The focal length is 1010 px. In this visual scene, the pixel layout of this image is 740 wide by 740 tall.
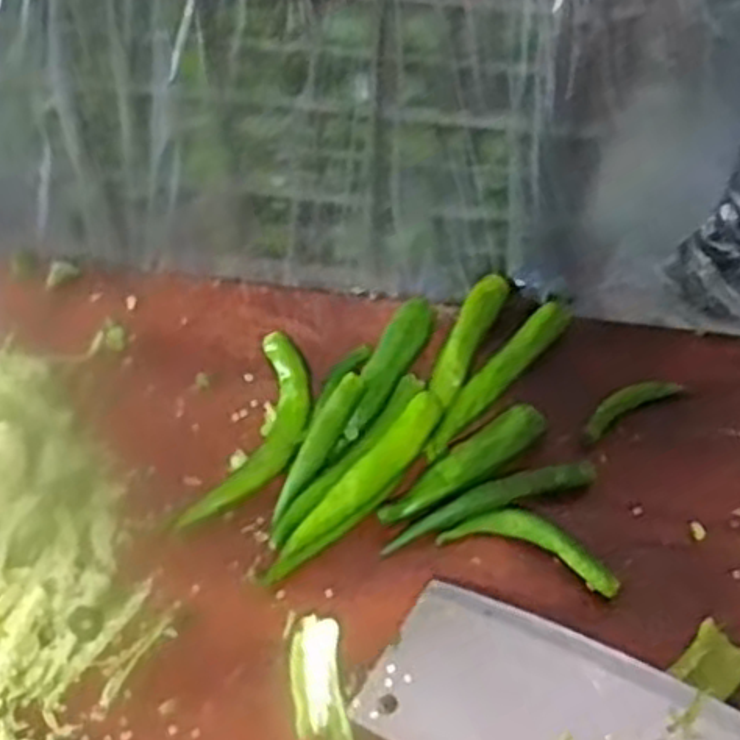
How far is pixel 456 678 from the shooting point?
50.1cm

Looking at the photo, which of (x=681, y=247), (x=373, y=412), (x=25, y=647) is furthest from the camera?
(x=681, y=247)

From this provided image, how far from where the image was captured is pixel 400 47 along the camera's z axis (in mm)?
492

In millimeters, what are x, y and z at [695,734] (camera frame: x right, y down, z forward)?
(142, 160, 443)

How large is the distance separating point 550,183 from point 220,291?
239 mm

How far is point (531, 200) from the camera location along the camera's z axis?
55.6 centimetres

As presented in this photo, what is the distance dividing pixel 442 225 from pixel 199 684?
0.291 m

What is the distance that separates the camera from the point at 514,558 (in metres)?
0.561

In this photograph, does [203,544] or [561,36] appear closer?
[561,36]

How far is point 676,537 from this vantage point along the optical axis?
22.82 inches

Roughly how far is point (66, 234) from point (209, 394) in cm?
14.9

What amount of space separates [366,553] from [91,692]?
164 mm

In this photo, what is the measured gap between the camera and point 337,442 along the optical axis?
58.2cm

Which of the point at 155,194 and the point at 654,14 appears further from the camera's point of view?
the point at 155,194

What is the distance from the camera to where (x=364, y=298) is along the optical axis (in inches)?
25.86

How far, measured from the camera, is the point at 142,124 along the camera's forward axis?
0.559m

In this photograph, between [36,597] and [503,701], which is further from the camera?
[36,597]

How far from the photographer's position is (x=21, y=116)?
1.830 ft

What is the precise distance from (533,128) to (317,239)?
0.557 feet

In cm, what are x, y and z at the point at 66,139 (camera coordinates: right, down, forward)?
(-17.2, -13.0, 57.4)

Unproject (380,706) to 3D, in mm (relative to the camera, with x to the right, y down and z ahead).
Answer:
(5, 168, 503)

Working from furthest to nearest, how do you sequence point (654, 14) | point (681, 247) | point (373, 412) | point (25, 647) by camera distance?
point (681, 247)
point (373, 412)
point (25, 647)
point (654, 14)

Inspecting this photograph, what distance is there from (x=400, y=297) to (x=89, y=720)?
1.019 feet
